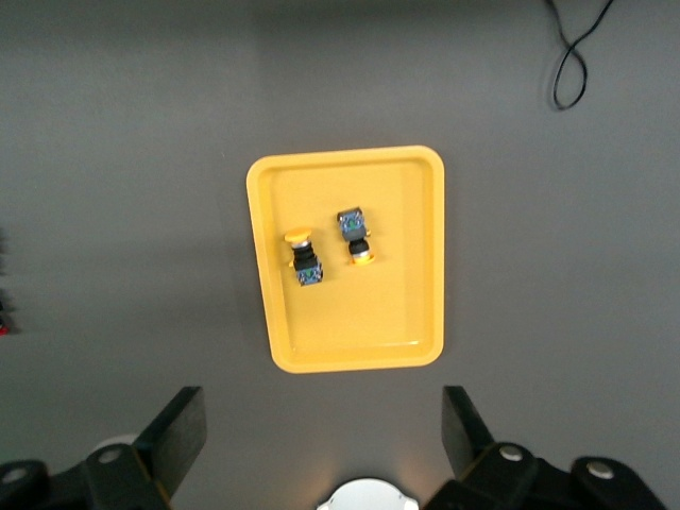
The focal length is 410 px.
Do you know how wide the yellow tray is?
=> 0.265 meters
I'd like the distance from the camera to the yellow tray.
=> 0.648 meters
